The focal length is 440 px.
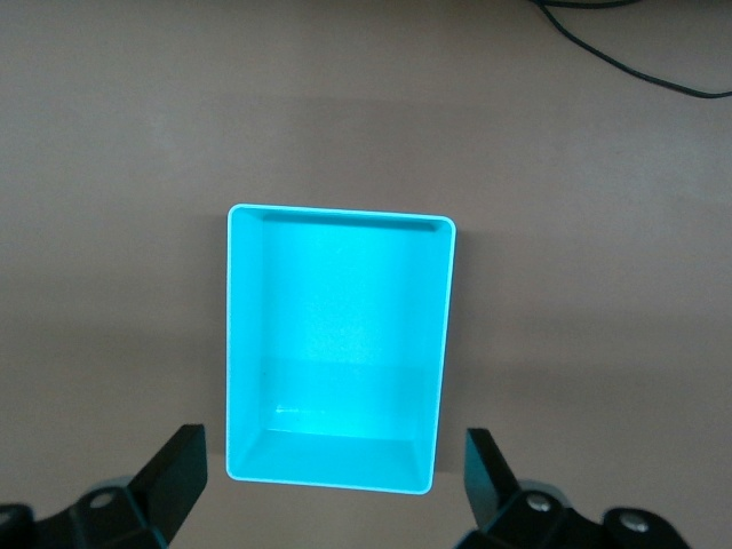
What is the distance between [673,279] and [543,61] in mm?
317

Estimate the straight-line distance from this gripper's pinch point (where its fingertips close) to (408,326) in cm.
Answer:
41.5

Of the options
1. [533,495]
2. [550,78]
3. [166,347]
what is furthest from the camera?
[166,347]

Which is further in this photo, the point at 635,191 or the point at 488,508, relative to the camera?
the point at 635,191

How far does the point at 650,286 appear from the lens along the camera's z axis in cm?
55.8

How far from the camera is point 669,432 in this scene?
0.586 m

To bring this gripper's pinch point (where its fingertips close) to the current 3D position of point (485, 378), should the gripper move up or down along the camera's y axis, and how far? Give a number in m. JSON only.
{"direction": "down", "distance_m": 0.075}

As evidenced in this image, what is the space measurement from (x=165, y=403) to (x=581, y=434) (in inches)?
22.44

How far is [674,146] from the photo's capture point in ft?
1.748

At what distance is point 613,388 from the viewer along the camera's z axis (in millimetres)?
580

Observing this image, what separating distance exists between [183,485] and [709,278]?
0.647 meters

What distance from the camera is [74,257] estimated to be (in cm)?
58.5

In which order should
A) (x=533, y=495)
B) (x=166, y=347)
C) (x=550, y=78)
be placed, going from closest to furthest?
(x=533, y=495) → (x=550, y=78) → (x=166, y=347)

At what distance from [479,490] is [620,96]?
0.557 metres

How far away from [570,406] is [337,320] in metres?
0.329

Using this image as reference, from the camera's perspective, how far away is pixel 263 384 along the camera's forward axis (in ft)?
1.925

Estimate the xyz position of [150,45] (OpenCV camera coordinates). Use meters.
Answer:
(-0.270, -0.285, 0.541)

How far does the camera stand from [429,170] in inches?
21.62

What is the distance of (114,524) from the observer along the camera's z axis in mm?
97

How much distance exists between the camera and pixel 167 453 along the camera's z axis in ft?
0.420

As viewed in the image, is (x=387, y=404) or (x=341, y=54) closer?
(x=341, y=54)

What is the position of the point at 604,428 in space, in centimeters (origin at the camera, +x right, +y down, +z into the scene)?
(31.6, 20.4, 58.9)

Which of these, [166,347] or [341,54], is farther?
[166,347]

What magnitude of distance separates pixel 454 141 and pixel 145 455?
23.70 inches

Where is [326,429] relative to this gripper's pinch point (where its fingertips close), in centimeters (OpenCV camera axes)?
(-4.7, 14.9, 43.7)

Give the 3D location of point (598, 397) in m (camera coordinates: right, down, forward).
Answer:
(0.305, 0.161, 0.583)

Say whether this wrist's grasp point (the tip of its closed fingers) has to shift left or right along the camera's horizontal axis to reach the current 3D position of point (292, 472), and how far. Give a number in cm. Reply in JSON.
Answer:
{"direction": "left", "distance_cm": 8.0}
